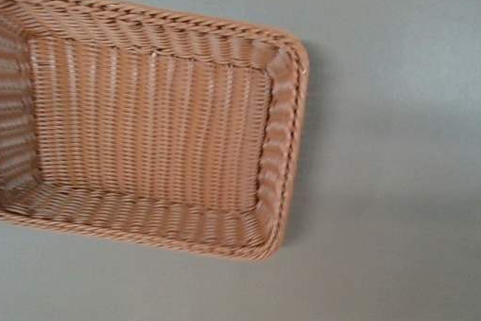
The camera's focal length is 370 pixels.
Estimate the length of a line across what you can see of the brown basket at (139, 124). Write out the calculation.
Real span ≈ 24.5 cm
Opposite edges: (111, 238), (147, 7)
Span in pixels = √((147 - 111)² + (238 - 7)²) = 234 px
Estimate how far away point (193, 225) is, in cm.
44.2
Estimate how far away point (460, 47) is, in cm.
40.9
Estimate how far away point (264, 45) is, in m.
0.360
